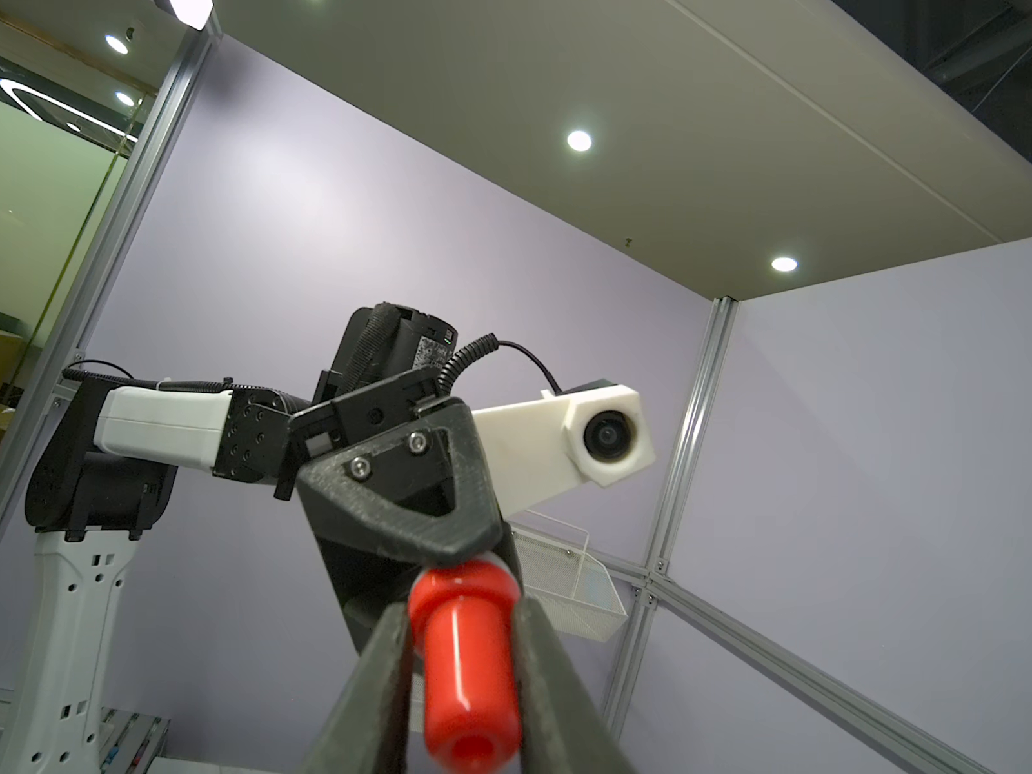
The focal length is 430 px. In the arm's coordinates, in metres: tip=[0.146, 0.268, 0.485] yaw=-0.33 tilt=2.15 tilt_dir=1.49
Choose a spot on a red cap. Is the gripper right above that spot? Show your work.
Red cap: at (460, 605)
Where the gripper would land: (461, 624)
Error right in the image ≈ -0.002 m
Error up in the image ≈ -0.006 m (measured in the arm's xy plane; from this camera angle, the point appears above the landing spot)
Image right, in the arm's axes = (cos(yaw), sin(yaw)) = (cos(-0.33), sin(-0.33)) = (0.946, -0.324)
Image up, in the arm's axes = (-sin(yaw), cos(yaw)) = (0.324, 0.946)
Move = error right × image right + error up × image up = -0.002 × (0.946, -0.324) + (-0.006) × (0.324, 0.946) = (-0.004, -0.005) m
New position = tip + move = (0.146, 0.268) + (-0.004, -0.005) = (0.142, 0.263) m
Length of the move = √((-0.004)² + (-0.005)²) = 0.006 m
Lined up (within 0.02 m)? 0.006 < 0.02, so yes
